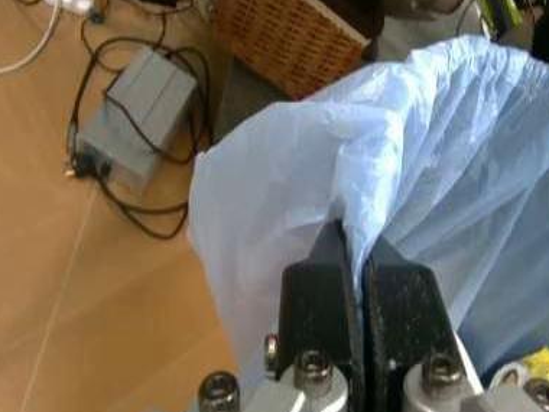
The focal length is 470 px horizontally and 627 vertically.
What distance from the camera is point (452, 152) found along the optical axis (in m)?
0.181

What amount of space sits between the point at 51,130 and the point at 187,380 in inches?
17.57

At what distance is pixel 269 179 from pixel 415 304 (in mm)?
57

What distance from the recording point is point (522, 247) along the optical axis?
214 mm

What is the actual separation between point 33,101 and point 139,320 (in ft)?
1.297

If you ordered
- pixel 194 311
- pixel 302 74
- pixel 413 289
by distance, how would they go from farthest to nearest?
1. pixel 302 74
2. pixel 194 311
3. pixel 413 289

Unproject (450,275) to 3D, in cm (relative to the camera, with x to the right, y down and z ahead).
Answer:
(8.6, 2.5, 22.2)

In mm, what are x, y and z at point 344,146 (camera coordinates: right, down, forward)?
(19, -12, 125)

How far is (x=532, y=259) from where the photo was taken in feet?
0.706

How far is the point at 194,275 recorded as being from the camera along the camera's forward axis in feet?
2.882

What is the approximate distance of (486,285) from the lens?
0.744ft

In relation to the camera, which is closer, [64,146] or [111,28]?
[64,146]

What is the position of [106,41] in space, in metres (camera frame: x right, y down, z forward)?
(-0.366, -0.268, 1.070)

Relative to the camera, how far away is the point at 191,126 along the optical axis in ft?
3.393

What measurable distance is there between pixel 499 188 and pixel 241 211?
0.117m

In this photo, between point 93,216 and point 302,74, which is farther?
point 302,74

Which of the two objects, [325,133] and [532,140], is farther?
[532,140]

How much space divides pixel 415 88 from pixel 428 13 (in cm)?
96.3

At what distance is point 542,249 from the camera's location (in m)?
0.212

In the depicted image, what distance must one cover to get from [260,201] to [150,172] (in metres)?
0.807

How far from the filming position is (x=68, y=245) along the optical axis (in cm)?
82.4

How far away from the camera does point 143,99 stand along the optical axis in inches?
38.18

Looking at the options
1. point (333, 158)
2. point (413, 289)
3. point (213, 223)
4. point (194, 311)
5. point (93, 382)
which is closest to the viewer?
point (413, 289)
